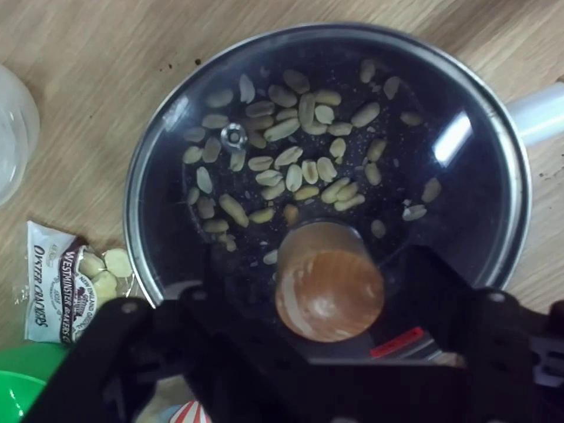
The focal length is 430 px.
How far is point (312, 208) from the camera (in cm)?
26.4
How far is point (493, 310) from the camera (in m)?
0.11
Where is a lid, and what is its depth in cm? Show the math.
Location: (484, 190)
Opposite edges: (150, 124), (520, 250)
Span in the image = √((520 − 150)² + (250 − 124)²) = 391 px
Physical span ≈ 15.9 cm
Depth = focal length × physical span / span in the image = 430 × 15.9 / 391 = 17.5 cm
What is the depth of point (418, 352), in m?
0.20
